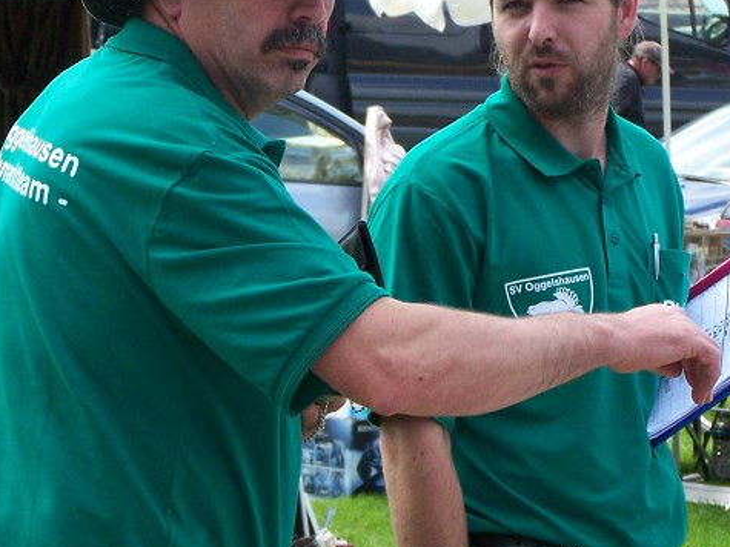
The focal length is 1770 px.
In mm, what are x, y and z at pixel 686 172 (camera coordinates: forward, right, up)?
(13447, 2456, 771)

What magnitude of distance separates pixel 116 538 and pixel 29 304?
1.04 feet

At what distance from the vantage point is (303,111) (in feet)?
34.2

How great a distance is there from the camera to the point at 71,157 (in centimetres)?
226

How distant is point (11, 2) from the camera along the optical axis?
7961 millimetres

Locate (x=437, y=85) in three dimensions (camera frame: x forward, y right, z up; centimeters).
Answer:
(1561, 64, 166)

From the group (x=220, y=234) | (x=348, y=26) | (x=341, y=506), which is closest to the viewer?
(x=220, y=234)

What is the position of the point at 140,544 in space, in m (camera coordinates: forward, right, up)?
(2.26, -0.28, -0.34)

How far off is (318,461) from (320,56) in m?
6.70

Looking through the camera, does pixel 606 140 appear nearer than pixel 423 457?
No

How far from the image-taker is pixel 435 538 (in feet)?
8.75

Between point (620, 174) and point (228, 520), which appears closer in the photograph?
point (228, 520)

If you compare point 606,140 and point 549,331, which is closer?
point 549,331

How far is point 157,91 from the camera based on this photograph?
2290 millimetres

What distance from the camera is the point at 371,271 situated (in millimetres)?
2634

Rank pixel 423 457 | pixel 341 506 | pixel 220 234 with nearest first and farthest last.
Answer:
1. pixel 220 234
2. pixel 423 457
3. pixel 341 506

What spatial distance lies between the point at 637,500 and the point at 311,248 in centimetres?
97

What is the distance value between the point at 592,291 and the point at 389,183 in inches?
14.9

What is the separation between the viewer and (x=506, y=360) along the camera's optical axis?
2.22 meters

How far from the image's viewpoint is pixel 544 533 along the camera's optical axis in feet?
9.18

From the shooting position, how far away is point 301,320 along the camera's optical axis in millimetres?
2123

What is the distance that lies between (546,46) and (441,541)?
0.85 m

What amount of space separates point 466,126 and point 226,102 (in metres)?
0.65
